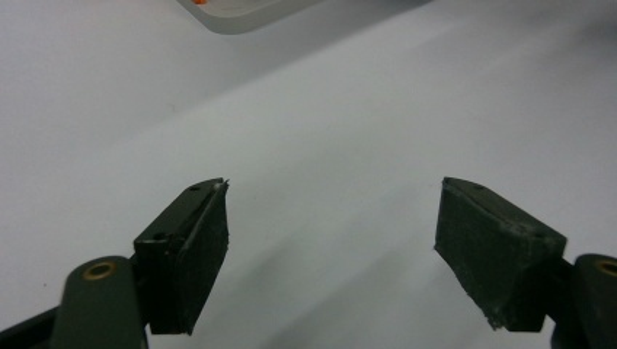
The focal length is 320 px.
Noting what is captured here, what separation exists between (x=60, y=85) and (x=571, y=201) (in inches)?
10.71

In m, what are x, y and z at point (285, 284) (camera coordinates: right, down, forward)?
(-0.008, 0.041, 0.117)

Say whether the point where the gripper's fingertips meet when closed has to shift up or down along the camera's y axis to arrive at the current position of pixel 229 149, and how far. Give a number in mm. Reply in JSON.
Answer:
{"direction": "up", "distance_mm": 20}

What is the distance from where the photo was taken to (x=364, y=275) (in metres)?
0.119

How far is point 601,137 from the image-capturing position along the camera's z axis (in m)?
0.156

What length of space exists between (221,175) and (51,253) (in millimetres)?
73

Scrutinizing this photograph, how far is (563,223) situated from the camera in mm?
130

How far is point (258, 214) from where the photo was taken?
0.134 metres

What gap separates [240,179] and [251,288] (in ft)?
0.163

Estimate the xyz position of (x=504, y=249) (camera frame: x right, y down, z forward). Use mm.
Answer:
(42, 16, 68)

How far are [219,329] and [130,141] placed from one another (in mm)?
104

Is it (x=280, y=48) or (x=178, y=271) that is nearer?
(x=178, y=271)

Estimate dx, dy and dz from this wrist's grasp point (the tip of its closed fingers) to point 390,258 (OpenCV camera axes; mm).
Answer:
(22, 25, 9)

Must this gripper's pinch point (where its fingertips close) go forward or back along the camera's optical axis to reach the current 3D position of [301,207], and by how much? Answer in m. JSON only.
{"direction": "forward", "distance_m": 0.022}

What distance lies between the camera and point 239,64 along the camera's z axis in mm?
193

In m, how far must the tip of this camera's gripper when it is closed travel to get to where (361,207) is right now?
0.026

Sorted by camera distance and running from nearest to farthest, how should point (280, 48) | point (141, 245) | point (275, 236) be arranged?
point (141, 245), point (275, 236), point (280, 48)

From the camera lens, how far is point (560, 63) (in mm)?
189

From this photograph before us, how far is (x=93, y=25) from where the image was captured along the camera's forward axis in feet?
0.728

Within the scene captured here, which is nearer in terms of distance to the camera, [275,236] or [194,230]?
[194,230]

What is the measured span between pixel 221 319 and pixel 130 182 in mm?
78

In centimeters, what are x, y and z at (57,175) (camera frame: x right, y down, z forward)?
(-11.8, 0.0, 14.7)

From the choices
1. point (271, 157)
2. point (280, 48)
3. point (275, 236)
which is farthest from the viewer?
point (280, 48)

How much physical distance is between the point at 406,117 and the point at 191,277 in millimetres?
134

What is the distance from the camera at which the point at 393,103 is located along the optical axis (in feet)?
0.563

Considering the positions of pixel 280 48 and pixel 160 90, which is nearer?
pixel 160 90

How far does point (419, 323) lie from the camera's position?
10.9cm
